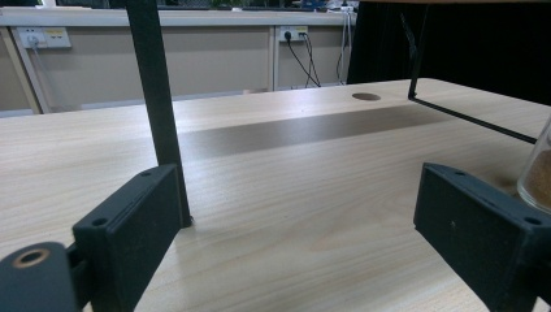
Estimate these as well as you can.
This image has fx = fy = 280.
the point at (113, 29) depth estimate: 42.7 in
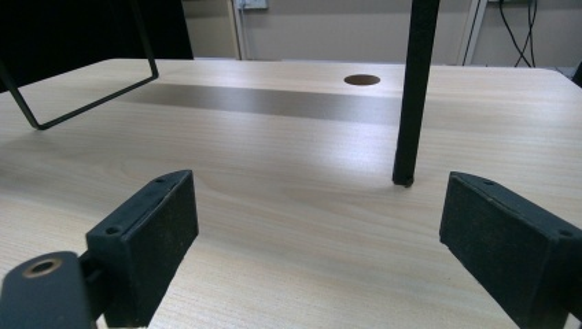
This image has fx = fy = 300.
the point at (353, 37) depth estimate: 50.8 in
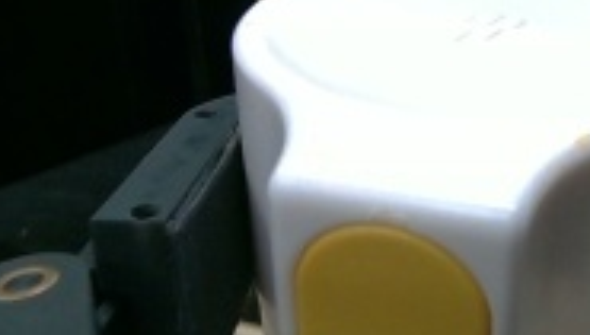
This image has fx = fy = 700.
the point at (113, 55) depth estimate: 55.3 in
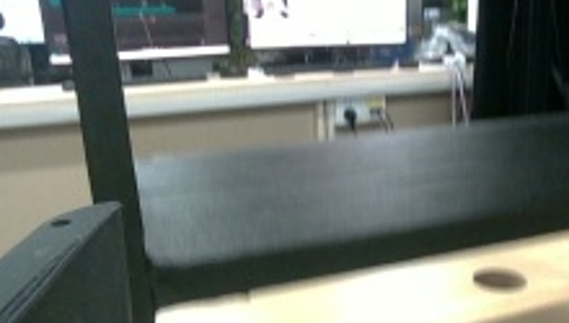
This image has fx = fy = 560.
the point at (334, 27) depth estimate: 84.1 in
